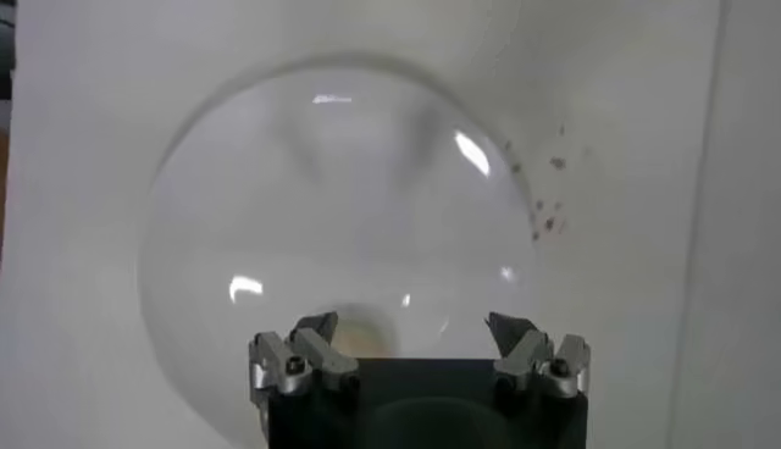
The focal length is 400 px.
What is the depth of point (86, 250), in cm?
31.3
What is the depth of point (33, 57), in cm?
30.1
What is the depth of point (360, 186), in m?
0.342
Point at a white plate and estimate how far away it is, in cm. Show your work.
Location: (339, 203)
Opposite edges: (142, 304), (510, 170)
Span in the image = √((510 - 142)² + (304 - 170)²) = 392 px
Physical span ≈ 32.4 cm
Depth = focal length · physical span / span in the image = 400 · 32.4 / 392 = 33.1 cm
